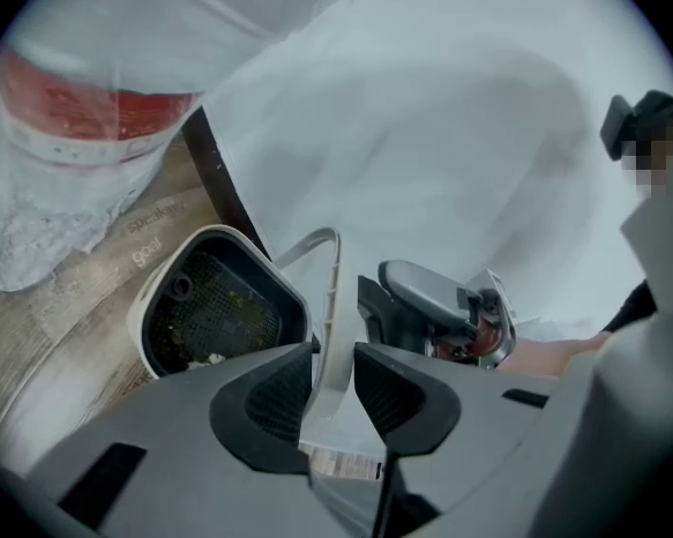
Query: Which is closest to the camera between the handle located at (x=329, y=303) and the spot at pixel (x=405, y=249)?
Result: The handle located at (x=329, y=303)
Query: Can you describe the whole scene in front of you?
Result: A gripper with dark fingertips is closed around a pale curved piece, beside an open off-white container with a dark, dirty interior. Clear plastic with a red band is at the upper left, above a wood-patterned surface with printed words. A large white, sheet-like surface fills much of the background, and a silver and black device and part of a person's arm are on the right.
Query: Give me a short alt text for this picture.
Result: Gripper holding a handle beside a dirty open container
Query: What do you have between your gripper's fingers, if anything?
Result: A curved off-white handle
Query: Relative to the camera, is the spot at pixel (x=360, y=256) farther off than the spot at pixel (x=393, y=110)? Write 1 for yes and 0 for no.
Result: 1
